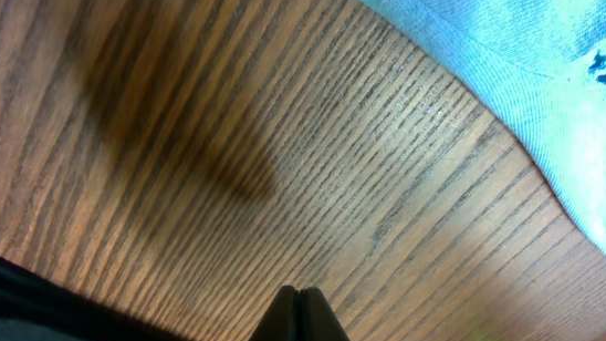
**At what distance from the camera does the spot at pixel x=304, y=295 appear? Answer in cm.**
8.6 centimeters.

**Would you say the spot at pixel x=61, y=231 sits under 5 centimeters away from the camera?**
No.

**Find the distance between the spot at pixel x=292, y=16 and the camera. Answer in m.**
0.085 meters.

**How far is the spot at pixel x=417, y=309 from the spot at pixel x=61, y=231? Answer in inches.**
5.3 inches.

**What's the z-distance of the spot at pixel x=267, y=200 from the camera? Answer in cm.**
11.1 centimeters.

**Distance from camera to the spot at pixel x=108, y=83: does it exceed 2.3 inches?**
Yes.

